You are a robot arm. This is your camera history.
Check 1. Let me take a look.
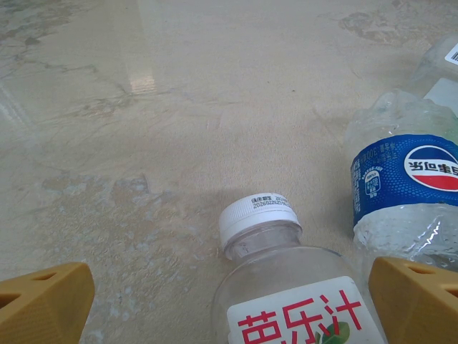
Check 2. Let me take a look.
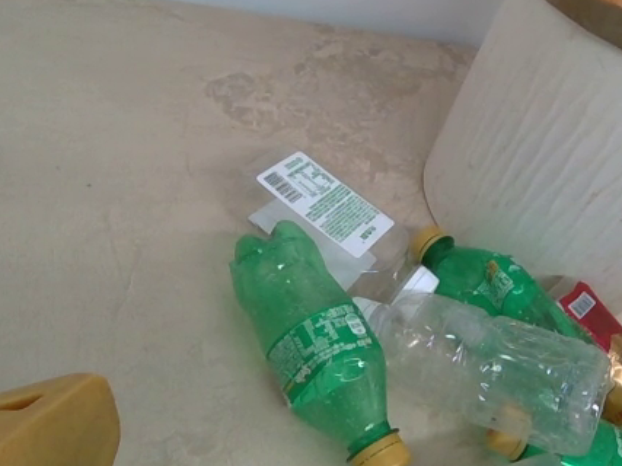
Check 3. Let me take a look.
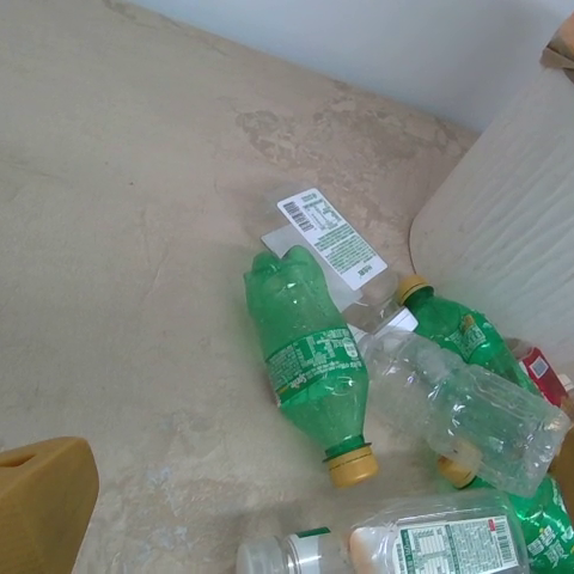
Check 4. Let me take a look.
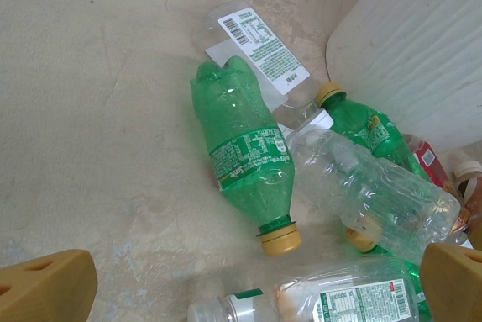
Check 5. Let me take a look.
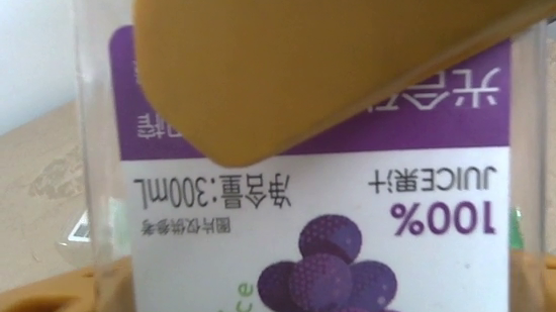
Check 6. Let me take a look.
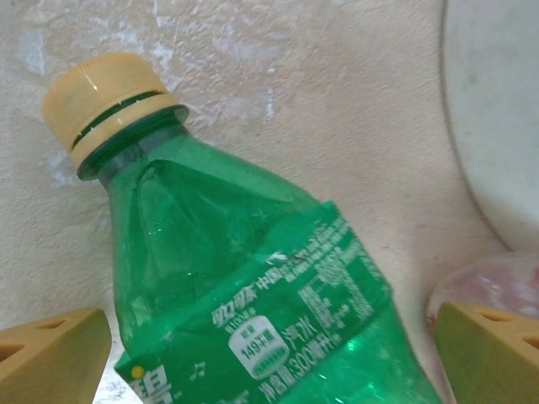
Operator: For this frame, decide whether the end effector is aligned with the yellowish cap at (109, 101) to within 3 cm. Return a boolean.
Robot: false
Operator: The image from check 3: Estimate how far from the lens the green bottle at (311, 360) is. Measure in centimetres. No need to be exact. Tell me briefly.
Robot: I'd estimate 28 cm.
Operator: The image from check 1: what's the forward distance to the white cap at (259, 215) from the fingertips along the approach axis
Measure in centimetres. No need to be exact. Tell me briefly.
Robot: That'd be 4 cm.
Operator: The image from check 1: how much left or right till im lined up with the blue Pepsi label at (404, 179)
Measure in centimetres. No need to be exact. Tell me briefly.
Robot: Close to 8 cm to the right.
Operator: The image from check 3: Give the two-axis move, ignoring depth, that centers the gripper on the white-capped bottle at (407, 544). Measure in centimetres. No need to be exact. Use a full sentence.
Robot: Move 5 cm to the right and 16 cm down to align with the white-capped bottle at (407, 544).
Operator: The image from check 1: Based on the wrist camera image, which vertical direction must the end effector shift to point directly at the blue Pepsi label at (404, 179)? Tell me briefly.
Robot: Camera frame says up.
